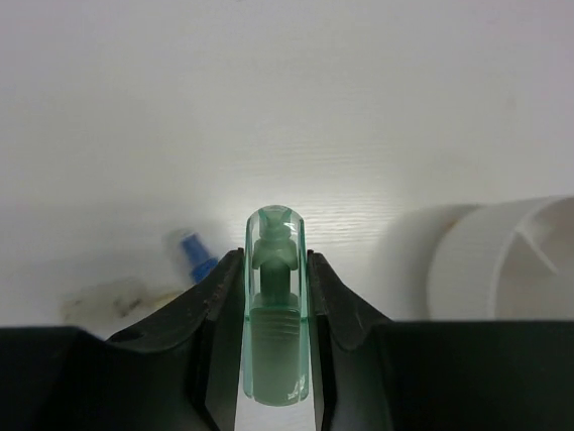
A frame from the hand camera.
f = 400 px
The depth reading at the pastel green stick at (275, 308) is 148 mm.
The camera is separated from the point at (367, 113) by 330 mm.
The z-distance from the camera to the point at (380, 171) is 330 mm.
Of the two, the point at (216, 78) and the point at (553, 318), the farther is the point at (216, 78).
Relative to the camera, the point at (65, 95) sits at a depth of 278 mm.
